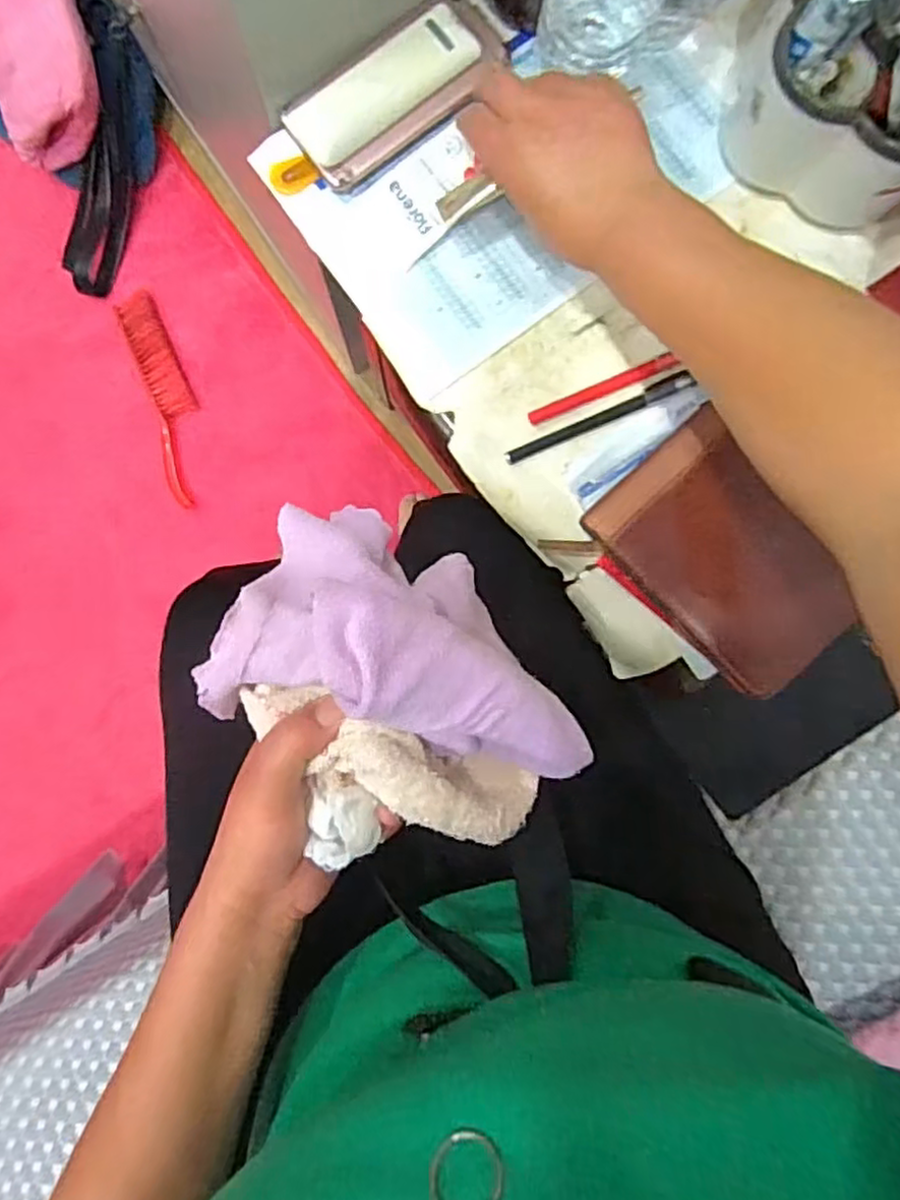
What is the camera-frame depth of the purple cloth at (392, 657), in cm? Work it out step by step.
Edges: (192, 677), (592, 751)
Actual span across the line of sight ≈ 19.5 cm
Apparent span = √((592 - 192)² + (751 - 677)²) = 407 px
Focal length ≈ 690 px
Depth = focal length · actual span / apparent span = 690 · 19.5 / 407 = 33.1 cm
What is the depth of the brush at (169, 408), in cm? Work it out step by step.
Edges: (129, 296), (194, 509)
Actual span across the line of sight ≈ 34.1 cm
Apparent span = √((194 - 129)² + (509 - 296)²) = 223 px
Depth = focal length · actual span / apparent span = 690 · 34.1 / 223 = 105.5 cm
